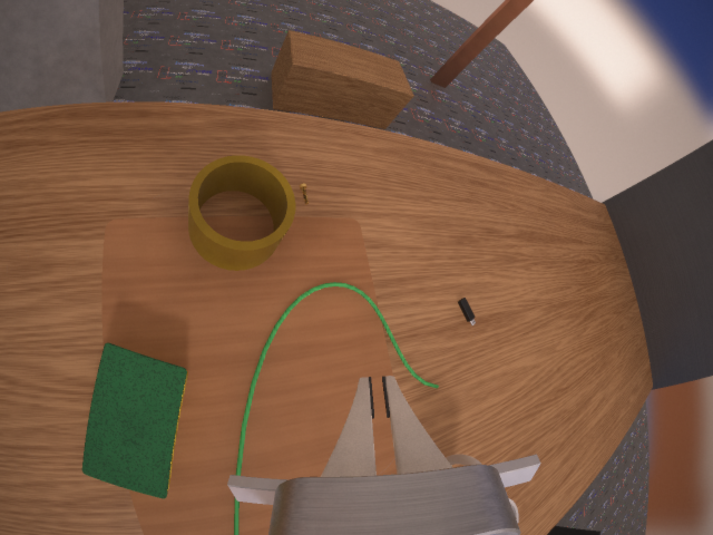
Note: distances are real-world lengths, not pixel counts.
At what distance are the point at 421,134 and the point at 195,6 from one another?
1.834 m

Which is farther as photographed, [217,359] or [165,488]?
[217,359]

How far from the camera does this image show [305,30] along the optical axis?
1904 mm

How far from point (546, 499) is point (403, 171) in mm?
549

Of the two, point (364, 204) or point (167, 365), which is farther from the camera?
point (364, 204)

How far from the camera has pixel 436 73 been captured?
2320mm

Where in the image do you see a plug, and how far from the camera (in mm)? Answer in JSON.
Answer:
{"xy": [467, 310], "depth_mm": 386}

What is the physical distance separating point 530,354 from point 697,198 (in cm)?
89.2

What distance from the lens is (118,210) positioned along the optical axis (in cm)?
24.1

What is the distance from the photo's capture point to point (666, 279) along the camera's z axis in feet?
2.371

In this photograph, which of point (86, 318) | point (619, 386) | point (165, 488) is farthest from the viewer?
point (619, 386)

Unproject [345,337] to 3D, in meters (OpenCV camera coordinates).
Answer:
(-0.010, 0.066, 0.308)

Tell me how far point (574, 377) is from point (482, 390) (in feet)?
0.875

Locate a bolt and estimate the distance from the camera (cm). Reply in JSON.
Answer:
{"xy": [304, 192], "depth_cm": 33.5}

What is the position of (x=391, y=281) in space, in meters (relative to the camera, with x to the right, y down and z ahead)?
(0.038, 0.015, 0.355)

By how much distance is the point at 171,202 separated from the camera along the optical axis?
268 mm

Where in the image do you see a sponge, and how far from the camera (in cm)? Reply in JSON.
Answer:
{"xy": [134, 421], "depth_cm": 16.8}

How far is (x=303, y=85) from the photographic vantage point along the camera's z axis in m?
1.397

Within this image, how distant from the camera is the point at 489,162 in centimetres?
55.6

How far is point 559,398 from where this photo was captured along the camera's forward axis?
0.439 meters
